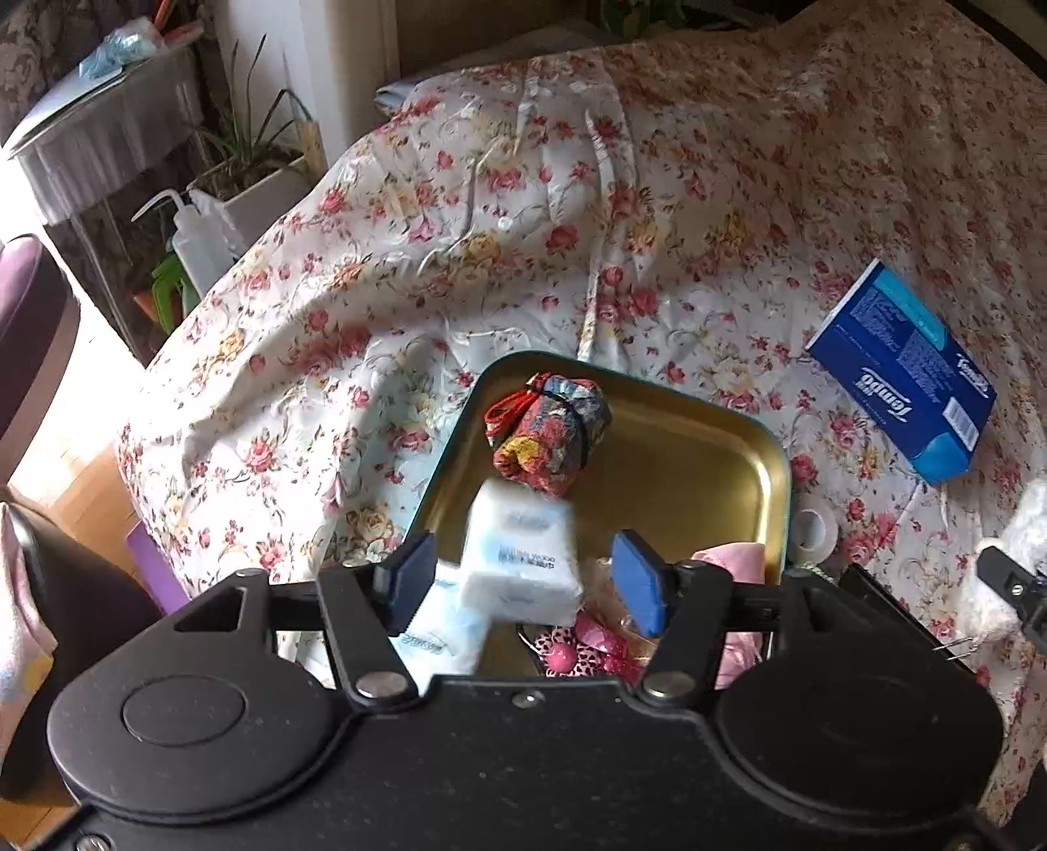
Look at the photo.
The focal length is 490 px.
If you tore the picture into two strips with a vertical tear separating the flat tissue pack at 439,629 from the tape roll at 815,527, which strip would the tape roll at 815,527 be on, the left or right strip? right
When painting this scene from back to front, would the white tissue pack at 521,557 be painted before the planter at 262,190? no
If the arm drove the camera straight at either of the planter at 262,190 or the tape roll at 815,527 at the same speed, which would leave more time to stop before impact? the planter
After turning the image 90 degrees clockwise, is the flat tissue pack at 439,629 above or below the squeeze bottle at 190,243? below
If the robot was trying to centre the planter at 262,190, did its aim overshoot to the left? no
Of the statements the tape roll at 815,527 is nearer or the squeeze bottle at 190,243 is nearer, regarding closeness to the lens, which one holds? the tape roll is nearer
